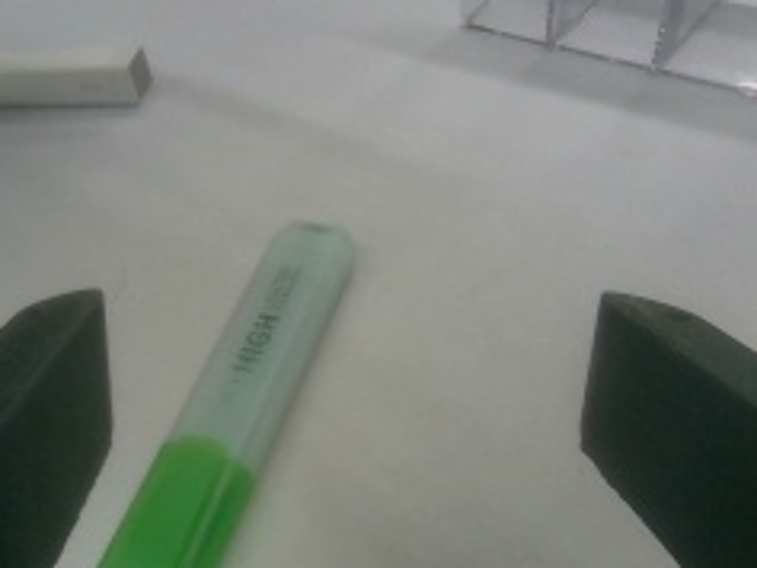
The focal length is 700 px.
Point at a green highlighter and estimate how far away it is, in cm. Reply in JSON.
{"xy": [237, 441], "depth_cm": 16.5}
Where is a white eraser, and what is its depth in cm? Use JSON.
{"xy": [52, 78], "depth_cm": 30.2}
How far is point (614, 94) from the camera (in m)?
0.249
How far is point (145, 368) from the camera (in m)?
0.203
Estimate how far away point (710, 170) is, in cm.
21.5
